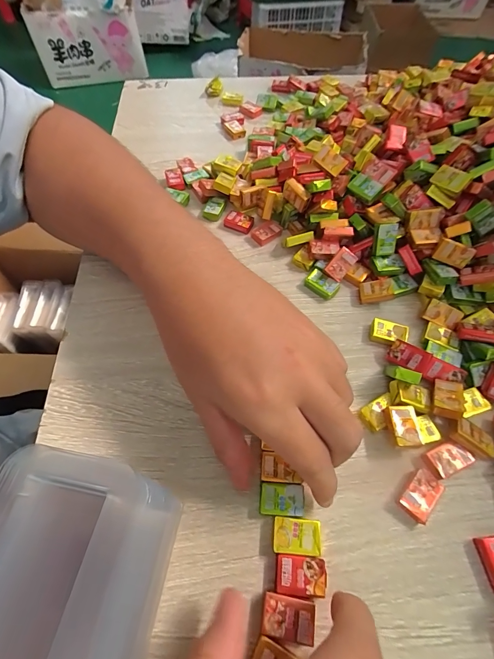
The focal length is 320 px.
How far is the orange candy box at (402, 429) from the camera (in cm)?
20.4
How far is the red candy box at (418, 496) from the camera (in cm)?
19.1
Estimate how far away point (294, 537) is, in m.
0.18
